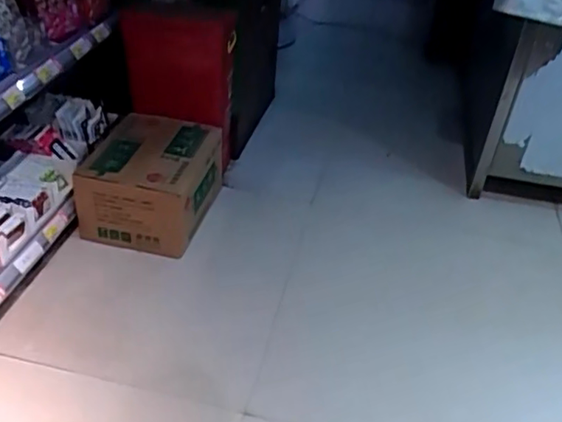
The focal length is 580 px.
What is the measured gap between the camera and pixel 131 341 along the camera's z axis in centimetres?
135.8

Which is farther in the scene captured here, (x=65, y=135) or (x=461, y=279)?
(x=461, y=279)

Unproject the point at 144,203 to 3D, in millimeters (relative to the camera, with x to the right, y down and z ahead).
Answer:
(-336, -17, 1432)

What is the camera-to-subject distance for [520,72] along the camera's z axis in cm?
162.2

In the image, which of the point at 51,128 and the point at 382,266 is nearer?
the point at 51,128

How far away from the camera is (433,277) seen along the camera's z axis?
1691 millimetres

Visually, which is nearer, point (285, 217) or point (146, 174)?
point (146, 174)

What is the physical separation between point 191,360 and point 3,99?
2.264 feet

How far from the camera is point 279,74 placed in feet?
7.821

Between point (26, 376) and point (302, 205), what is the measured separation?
35.03 inches

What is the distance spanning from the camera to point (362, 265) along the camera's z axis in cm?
167.9

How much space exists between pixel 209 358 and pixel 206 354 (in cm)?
1.5

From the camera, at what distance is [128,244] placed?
1.530 meters

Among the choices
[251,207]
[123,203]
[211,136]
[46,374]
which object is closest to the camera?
[46,374]

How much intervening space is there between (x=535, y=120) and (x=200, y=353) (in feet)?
3.756

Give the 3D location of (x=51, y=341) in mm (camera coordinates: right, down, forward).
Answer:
(-528, 300, 1335)

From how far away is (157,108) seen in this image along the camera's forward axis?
218.3 centimetres

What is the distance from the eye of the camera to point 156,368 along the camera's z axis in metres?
1.299

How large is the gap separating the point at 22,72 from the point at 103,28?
0.881 feet

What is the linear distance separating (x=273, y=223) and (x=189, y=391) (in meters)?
0.588

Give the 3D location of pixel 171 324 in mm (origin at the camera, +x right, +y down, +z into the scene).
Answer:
(-268, 277, 1419)

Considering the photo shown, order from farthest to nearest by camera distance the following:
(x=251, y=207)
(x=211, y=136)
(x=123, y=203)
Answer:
(x=251, y=207), (x=211, y=136), (x=123, y=203)

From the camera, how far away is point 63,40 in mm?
1385
